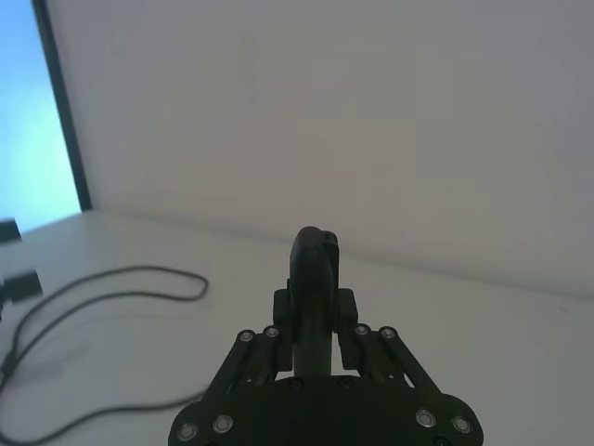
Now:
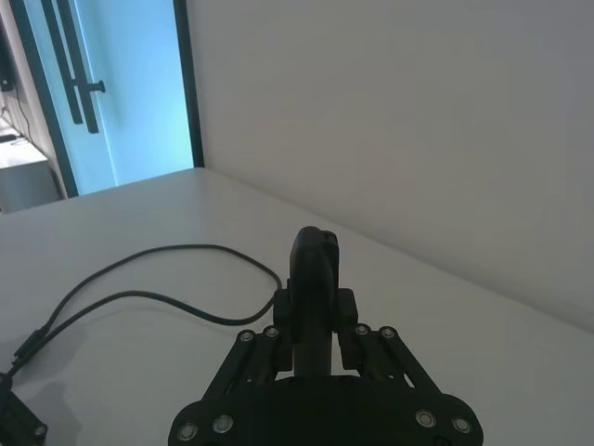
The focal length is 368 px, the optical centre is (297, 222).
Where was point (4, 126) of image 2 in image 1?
out of view
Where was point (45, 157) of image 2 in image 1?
out of view
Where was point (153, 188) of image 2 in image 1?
[50, 233]
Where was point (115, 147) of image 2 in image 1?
out of view
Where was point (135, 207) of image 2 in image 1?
[40, 252]
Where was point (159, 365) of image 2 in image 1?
[130, 349]
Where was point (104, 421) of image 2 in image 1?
[104, 388]
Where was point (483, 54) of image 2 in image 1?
[313, 109]
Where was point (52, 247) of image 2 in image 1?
out of view
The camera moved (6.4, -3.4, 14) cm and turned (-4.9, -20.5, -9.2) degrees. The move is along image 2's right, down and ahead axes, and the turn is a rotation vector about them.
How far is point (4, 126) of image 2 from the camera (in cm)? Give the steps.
Match in image 1: out of view, so can't triangulate
Depth by eye ≈ 270.5 cm
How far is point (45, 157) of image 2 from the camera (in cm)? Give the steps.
Match in image 1: out of view, so can't triangulate
Depth by eye ≈ 203.9 cm
